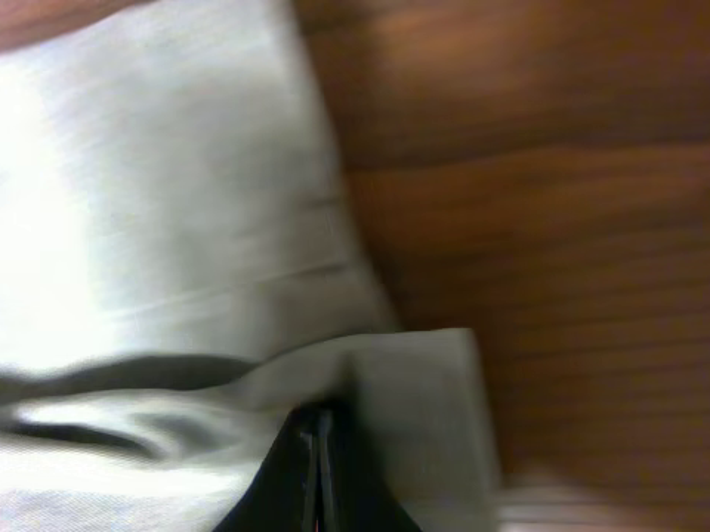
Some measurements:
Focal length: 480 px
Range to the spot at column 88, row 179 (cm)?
10.7 cm

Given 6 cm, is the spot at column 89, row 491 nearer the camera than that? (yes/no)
No

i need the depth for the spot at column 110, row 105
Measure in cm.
10.4 cm

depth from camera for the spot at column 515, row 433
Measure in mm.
96 mm

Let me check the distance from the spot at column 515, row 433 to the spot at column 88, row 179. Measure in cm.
10.8 cm

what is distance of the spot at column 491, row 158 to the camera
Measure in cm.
9.2 cm

